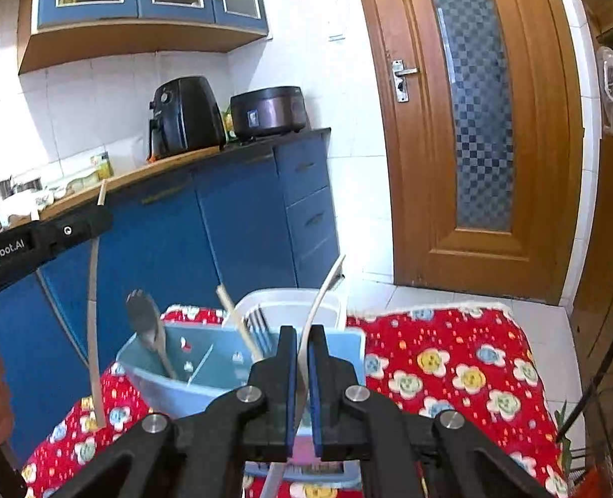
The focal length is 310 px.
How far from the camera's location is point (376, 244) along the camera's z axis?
4.885 ft

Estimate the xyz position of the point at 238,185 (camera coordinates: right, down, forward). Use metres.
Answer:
(-0.210, -0.198, 0.930)

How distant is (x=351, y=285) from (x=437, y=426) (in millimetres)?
1537

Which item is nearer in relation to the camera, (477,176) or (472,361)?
(472,361)

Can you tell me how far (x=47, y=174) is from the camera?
76.6 cm

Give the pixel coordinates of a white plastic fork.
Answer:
(323, 295)

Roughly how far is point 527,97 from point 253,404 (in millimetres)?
1317

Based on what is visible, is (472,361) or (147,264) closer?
(472,361)

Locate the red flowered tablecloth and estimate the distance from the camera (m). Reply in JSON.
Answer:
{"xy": [448, 375], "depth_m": 0.301}

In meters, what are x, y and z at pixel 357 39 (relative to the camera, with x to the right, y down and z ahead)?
(0.222, -0.900, 1.084)

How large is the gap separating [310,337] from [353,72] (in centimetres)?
133.9

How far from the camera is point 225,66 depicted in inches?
55.68

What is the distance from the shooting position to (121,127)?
99.8cm

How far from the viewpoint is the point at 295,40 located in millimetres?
1207

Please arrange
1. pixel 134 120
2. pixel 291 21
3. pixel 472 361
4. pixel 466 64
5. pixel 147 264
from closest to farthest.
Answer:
pixel 472 361 < pixel 147 264 < pixel 466 64 < pixel 134 120 < pixel 291 21

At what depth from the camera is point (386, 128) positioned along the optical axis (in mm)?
1191

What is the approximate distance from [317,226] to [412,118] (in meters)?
0.64

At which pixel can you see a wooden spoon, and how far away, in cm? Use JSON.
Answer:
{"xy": [145, 317], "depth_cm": 23.6}

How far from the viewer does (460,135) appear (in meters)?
1.06

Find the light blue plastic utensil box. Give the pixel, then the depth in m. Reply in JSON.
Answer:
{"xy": [178, 385], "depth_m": 0.178}

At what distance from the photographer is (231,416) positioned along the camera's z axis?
0.07 metres
